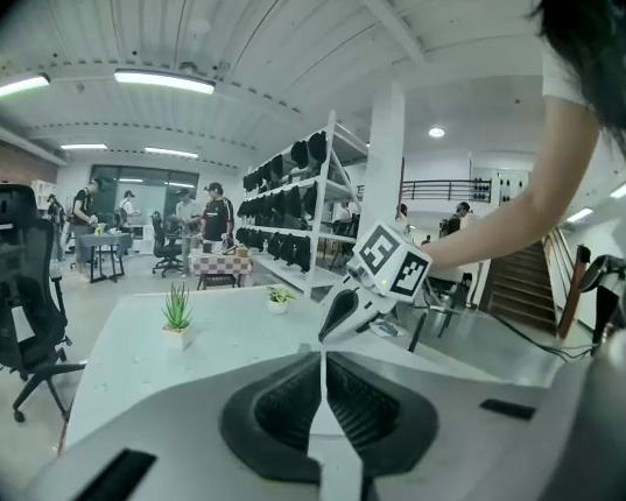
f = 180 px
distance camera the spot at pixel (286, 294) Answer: 50.6 cm
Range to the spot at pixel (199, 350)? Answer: 29.1 cm
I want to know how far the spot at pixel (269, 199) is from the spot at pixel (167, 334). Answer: 172.1 cm
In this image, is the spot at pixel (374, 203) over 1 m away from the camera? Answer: yes
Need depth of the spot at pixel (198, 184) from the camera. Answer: 453.2 cm
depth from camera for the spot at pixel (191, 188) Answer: 450.9 cm
